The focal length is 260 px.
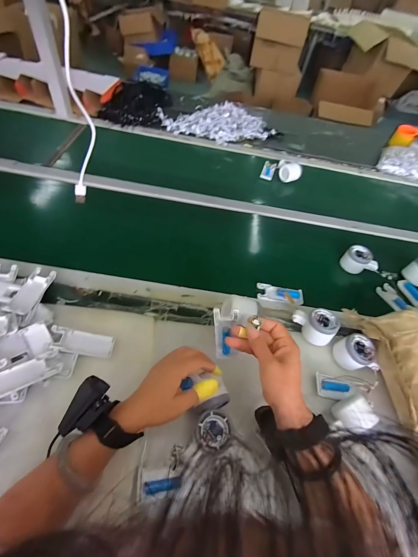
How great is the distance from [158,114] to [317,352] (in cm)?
102.6

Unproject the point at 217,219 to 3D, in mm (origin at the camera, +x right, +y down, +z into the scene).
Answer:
(28, -189, 847)

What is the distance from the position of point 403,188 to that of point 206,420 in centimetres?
114.1

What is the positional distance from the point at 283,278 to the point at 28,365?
0.669 meters

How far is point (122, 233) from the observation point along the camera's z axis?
0.720m

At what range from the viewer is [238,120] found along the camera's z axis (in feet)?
3.393

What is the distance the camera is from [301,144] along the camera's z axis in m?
1.092

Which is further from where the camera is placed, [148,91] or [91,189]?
[148,91]

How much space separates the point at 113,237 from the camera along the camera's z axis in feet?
2.299

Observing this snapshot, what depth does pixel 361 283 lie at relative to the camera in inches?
27.18

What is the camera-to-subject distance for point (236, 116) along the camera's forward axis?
1.037 m

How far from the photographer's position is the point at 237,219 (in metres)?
0.846

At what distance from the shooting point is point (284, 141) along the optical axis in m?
1.094

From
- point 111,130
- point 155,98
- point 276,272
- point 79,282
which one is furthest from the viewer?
point 155,98

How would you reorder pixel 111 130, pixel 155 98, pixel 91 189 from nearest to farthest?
pixel 91 189 < pixel 111 130 < pixel 155 98

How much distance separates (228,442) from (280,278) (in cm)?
54.0

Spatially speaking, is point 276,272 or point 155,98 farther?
point 155,98

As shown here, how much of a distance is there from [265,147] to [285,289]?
2.248 ft

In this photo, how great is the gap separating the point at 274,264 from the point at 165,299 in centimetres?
41.8

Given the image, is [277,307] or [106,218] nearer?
[277,307]

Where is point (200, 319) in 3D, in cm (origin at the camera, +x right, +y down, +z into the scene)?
(-1.7, 8.6, 54.8)

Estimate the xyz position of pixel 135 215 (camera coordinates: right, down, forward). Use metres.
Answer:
(-0.205, -0.177, 0.738)

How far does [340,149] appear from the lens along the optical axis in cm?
118.1
